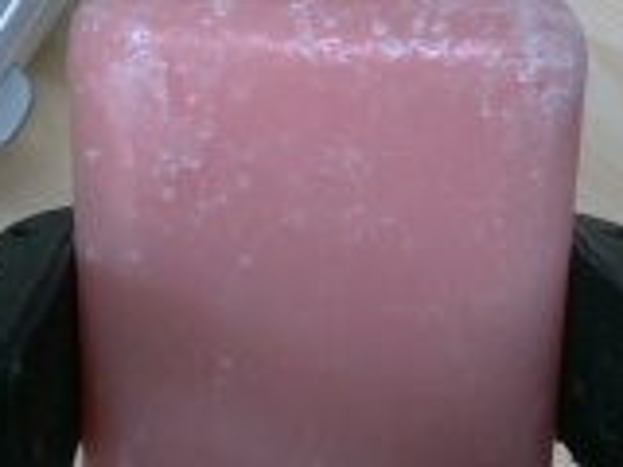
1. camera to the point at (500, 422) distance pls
3.3 in
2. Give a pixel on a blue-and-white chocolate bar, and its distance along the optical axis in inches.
This photo doesn't show any blue-and-white chocolate bar.
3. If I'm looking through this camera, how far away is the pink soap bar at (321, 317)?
3.2 in
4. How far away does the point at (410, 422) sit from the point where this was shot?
3.3 in
